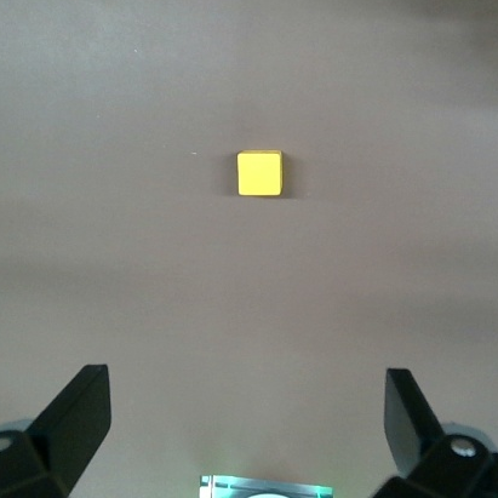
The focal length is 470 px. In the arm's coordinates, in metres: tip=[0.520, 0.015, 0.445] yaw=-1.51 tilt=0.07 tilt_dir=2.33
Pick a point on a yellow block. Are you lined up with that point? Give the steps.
Yellow block: pixel (259, 167)
Going straight down, the gripper lands at: (290, 198)
Error right in the picture ≈ -0.033 m
Error up in the picture ≈ 0.044 m
Picture right, in the arm's axes = (cos(yaw), sin(yaw)) = (cos(-1.51), sin(-1.51)) = (0.061, -0.998)
Picture up, in the arm's axes = (-sin(yaw), cos(yaw)) = (0.998, 0.061)
Move = error right × picture right + error up × picture up = -0.033 × (0.061, -0.998) + 0.044 × (0.998, 0.061) = (0.042, 0.036) m
New position = tip + move = (0.520, 0.015) + (0.042, 0.036) = (0.562, 0.051) m
Length of the move = √(0.042² + 0.036²) = 0.055 m
Lined up (within 0.02 m)? 0.055 ≥ 0.02, so no
